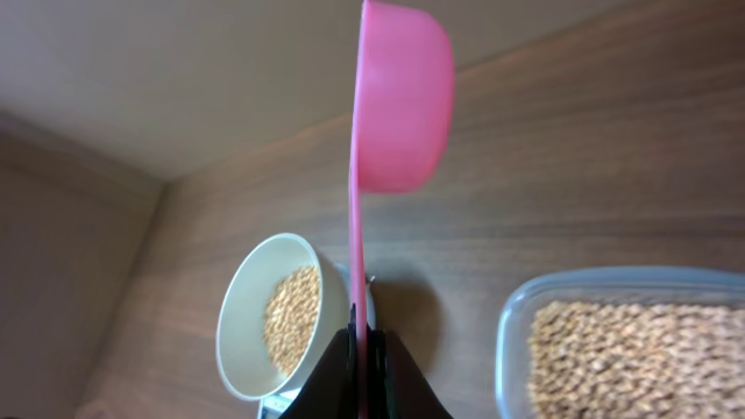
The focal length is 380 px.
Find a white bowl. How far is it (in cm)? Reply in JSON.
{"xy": [254, 380], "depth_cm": 39.6}
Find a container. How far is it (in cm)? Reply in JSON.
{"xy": [624, 284], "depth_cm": 22.4}
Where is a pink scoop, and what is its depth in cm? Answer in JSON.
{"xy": [404, 91], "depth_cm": 10.0}
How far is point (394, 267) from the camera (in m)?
0.430
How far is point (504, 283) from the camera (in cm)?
34.2
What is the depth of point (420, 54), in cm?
10.2
